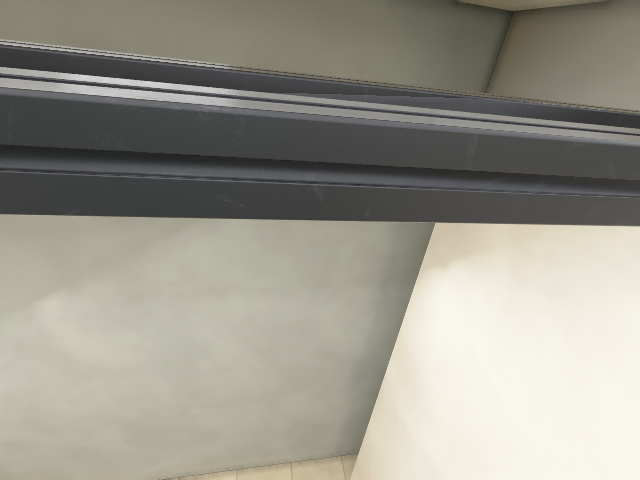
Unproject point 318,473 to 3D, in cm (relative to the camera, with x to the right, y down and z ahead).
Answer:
(-1.0, 159.1, 219.9)

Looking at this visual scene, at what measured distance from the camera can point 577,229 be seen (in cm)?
64.3

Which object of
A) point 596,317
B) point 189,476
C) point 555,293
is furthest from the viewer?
point 189,476

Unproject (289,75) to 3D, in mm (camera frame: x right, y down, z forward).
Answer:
(-21, -115, 225)

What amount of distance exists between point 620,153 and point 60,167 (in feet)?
0.699

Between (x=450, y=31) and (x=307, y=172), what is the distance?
114.7cm

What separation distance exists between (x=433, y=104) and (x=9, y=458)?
259.0 cm

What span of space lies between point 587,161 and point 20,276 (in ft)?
5.266

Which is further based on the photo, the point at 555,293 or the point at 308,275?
the point at 308,275

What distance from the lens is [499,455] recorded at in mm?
842

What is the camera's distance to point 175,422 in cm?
178.6

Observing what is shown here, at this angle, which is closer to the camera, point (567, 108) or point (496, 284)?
point (567, 108)

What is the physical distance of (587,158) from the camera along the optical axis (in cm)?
13.3

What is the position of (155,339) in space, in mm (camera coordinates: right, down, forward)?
(-737, 446, 1447)

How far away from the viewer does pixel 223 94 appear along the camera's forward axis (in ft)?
0.400

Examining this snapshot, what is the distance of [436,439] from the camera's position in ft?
3.707

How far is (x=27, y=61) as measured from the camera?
195mm

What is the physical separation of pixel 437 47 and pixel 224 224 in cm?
93.0

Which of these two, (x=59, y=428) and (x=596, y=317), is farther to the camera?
(x=59, y=428)

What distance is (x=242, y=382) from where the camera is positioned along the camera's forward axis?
1.704 m

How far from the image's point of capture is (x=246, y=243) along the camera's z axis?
1268 mm

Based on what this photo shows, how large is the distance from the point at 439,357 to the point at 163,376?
1294 millimetres

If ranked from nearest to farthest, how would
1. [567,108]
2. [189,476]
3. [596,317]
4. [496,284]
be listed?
[567,108]
[596,317]
[496,284]
[189,476]
